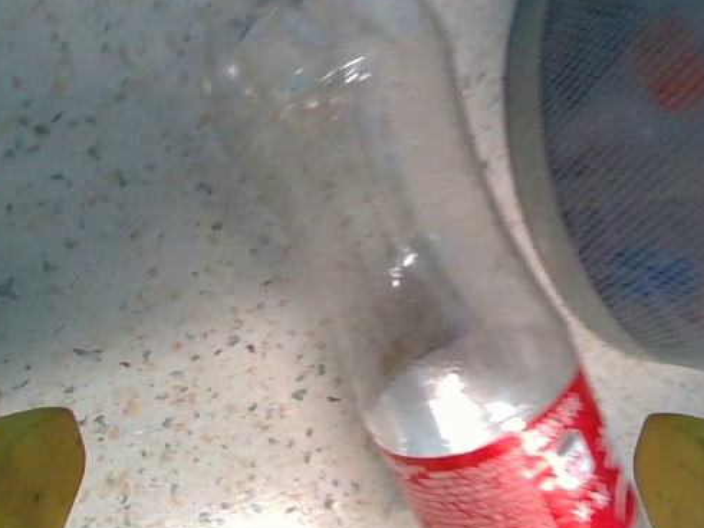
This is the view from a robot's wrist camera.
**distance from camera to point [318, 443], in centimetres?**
Approximately 16.8 centimetres

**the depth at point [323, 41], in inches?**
Approximately 5.5 inches

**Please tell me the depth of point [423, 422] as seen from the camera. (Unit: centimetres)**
Approximately 14.0 centimetres

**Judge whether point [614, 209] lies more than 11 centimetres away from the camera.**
Yes

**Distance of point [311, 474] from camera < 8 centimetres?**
No

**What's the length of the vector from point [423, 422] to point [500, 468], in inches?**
Approximately 0.8 inches

